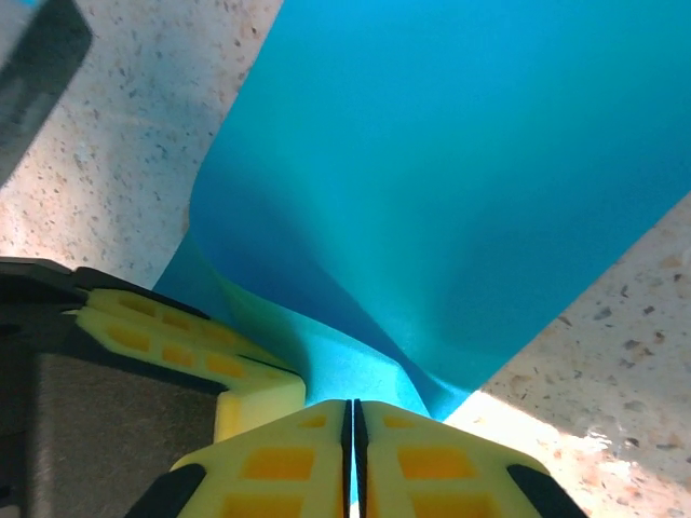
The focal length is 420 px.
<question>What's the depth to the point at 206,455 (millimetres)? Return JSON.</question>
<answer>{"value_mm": 65}</answer>
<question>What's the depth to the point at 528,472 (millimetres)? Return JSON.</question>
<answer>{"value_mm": 60}</answer>
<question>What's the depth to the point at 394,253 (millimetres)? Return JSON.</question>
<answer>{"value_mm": 104}</answer>
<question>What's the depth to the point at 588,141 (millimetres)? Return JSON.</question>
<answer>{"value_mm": 80}</answer>
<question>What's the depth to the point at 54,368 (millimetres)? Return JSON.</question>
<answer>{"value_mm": 74}</answer>
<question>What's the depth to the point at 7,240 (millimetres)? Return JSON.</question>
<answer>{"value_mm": 201}</answer>
